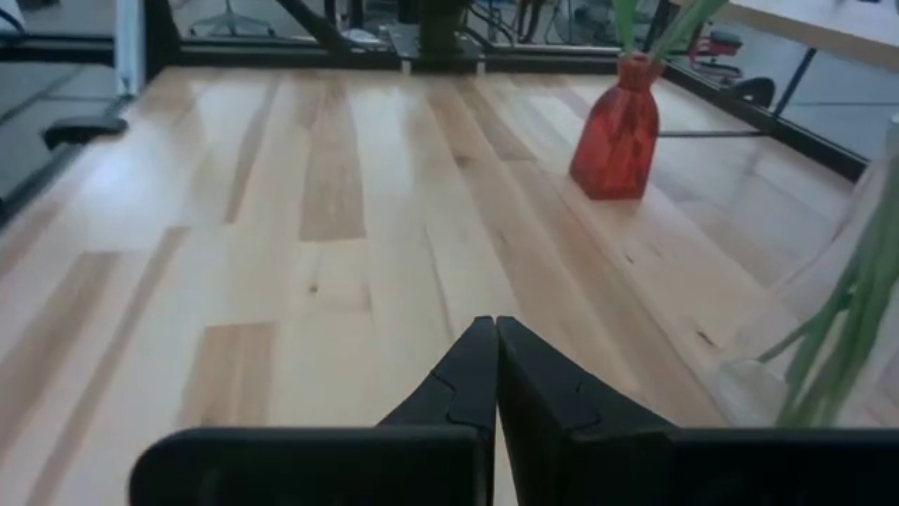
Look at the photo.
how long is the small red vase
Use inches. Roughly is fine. 4
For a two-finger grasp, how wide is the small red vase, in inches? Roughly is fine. 2
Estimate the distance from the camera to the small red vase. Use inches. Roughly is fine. 14
